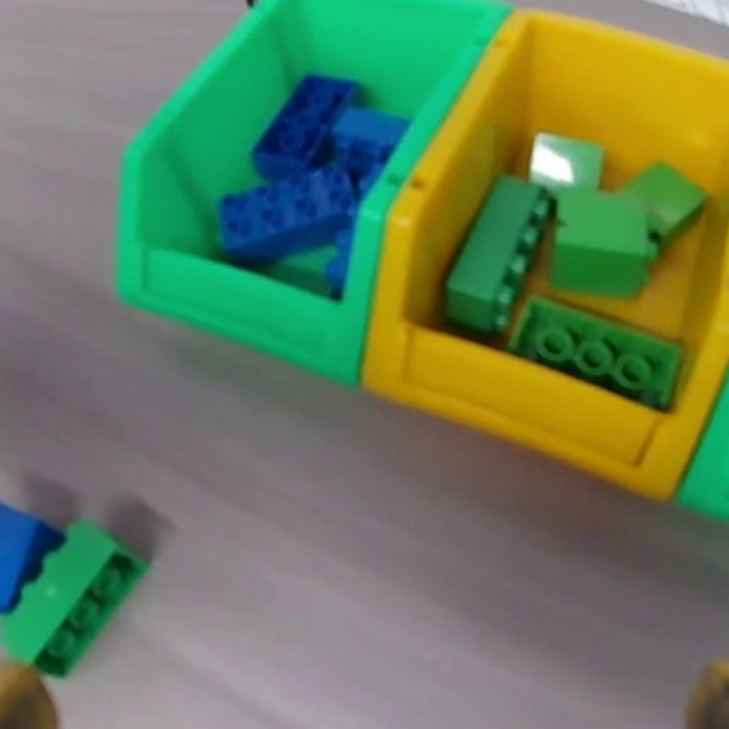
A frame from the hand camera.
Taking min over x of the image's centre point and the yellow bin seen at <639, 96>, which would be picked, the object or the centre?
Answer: The centre
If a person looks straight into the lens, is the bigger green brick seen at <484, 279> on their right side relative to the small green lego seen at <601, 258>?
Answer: Yes
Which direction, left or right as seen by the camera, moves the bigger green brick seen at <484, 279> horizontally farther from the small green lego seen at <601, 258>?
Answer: Left
